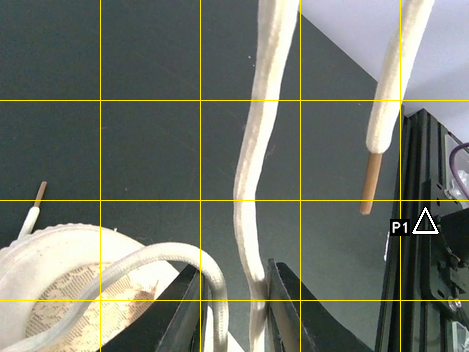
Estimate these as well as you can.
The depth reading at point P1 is 38cm.
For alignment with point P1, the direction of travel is right.
